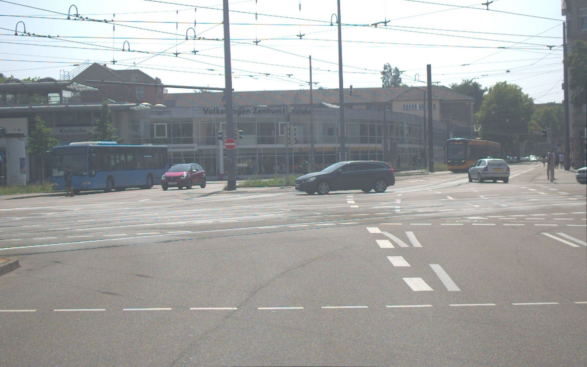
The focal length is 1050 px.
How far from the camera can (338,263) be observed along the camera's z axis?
53.1 feet

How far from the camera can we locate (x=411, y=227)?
22914 millimetres

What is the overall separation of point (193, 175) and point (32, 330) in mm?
52165

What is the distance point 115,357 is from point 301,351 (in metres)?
1.52

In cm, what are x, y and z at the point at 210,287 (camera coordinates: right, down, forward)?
(-101, 134, 1313)

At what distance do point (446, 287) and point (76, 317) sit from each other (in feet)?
16.3

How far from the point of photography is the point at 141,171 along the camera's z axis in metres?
66.2

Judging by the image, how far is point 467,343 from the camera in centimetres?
909

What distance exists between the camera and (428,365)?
315 inches

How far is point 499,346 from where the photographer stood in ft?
29.2

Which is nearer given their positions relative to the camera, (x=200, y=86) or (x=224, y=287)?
(x=224, y=287)

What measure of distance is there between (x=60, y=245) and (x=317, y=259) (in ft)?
17.5

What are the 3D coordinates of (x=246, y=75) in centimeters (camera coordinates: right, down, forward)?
(-240, -547, 5543)

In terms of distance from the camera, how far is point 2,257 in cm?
1716

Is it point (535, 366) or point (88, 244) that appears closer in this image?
point (535, 366)

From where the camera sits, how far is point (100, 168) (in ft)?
200

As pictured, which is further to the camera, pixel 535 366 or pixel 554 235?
pixel 554 235

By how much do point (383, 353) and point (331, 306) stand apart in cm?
286

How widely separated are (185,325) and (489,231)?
41.8ft

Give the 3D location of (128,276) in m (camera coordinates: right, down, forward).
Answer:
(-2.19, 1.30, 14.14)

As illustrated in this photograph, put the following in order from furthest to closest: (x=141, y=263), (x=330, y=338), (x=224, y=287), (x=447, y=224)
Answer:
(x=447, y=224) → (x=141, y=263) → (x=224, y=287) → (x=330, y=338)

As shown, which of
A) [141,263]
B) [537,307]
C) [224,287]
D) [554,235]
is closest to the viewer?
[537,307]

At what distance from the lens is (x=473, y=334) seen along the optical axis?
960 centimetres
